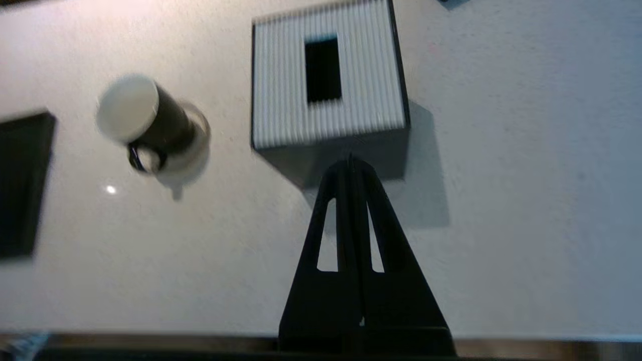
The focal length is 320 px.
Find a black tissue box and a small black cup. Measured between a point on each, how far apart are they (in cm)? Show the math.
Black tissue box: pixel (326, 79), depth ~ 28.0 cm
Small black cup: pixel (145, 121), depth ~ 37.5 cm
Difference across the image ~ 21.1 cm
Depth difference = 37.5 - 28.0 = 9.5 cm
Total distance = sqrt(difference across the image**2 + depth difference**2) = sqrt(21.1**2 + 9.5**2) = 23.1 cm
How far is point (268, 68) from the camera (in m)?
0.284
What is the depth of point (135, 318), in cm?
41.6
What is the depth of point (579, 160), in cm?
35.0
